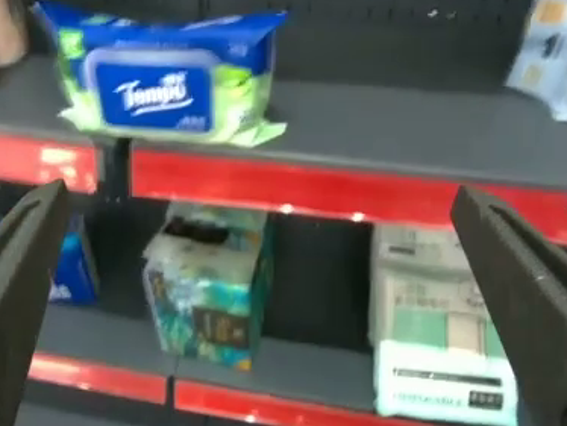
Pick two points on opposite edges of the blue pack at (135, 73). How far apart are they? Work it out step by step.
Real size ≈ 17.3 cm
Opposite edges: (60, 70), (270, 79)
Size in pixels = sqrt((270 - 60)^2 + (79 - 70)^2) = 210 px
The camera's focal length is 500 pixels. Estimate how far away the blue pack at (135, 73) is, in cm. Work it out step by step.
Distance from the camera = focal length * real size / size in pixels = 500 * 17.3 / 210 = 41.2 cm
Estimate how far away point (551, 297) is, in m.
0.090
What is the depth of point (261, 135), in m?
0.429
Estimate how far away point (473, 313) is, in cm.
66.7
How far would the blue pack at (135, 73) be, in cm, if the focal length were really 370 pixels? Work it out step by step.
Distance from the camera = focal length * real size / size in pixels = 370 * 17.3 / 210 = 30.5 cm
